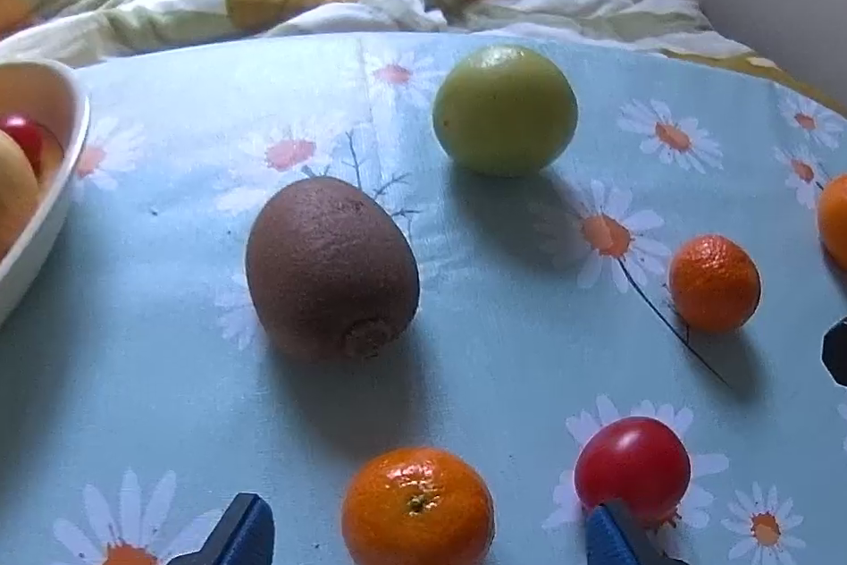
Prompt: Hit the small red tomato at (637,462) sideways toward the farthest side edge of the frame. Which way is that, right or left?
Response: left

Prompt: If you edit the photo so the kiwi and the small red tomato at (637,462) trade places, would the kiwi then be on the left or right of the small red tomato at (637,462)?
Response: right

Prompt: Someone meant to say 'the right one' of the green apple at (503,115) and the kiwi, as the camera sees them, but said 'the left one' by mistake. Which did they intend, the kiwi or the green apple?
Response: the green apple

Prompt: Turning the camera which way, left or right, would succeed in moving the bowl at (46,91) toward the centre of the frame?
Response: left

